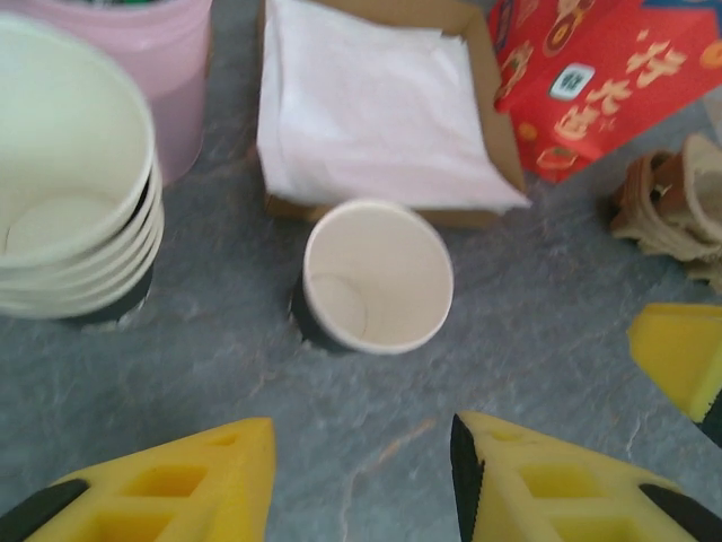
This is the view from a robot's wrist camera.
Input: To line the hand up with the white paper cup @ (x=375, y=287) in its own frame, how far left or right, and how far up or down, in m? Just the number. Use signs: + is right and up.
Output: (0.01, -0.08)
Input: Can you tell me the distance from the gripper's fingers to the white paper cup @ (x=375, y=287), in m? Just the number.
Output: 0.23
